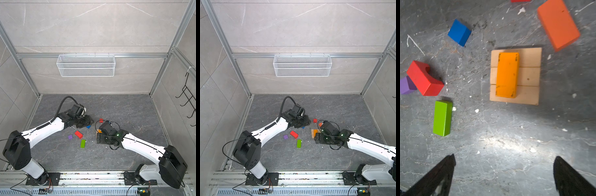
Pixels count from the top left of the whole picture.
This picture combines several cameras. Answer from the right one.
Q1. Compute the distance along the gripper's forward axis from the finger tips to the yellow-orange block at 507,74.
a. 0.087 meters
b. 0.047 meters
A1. a

